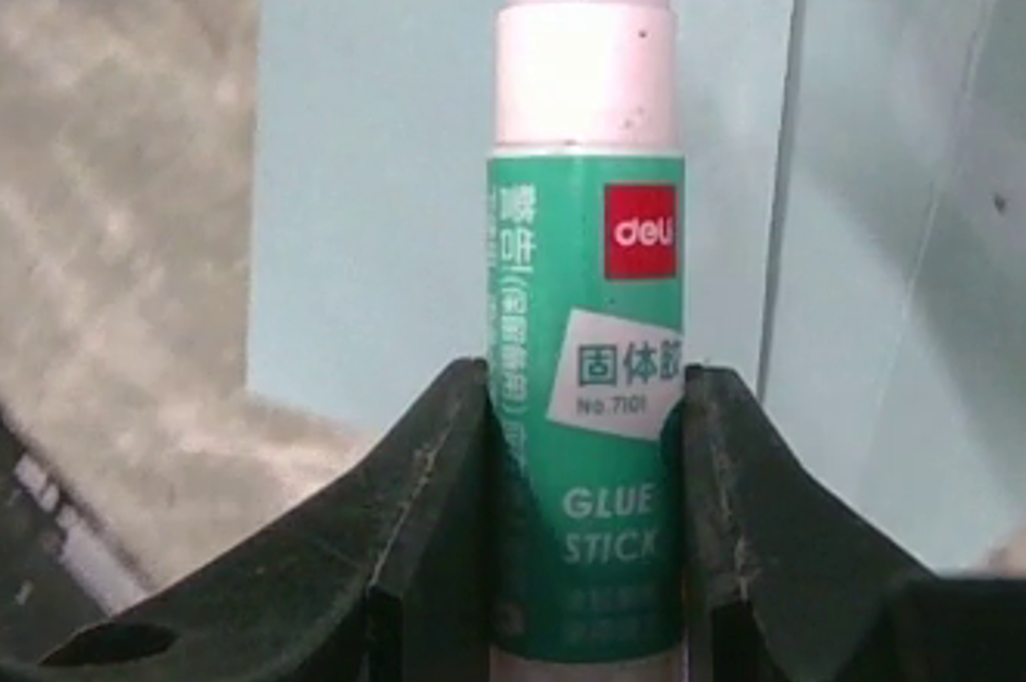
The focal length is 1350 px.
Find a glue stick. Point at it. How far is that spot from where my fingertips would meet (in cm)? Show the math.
Where the fingertips would meet: at (601, 392), depth ≈ 14.9 cm
Glue stick: at (587, 153), depth ≈ 12.6 cm
Ahead = object depth - fingertip depth = 12.6 - 14.9 = -2.3 cm
Right of the fingertips ≈ 0.0 cm
Down from the fingertips ≈ -2.5 cm
Total distance = √(ahead² + right² + down²) = √((-2.3)² + 0.0² + (-2.5)²) = 3.4 cm
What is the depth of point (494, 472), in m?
0.129
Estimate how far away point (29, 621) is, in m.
0.289
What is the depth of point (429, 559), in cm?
9.6
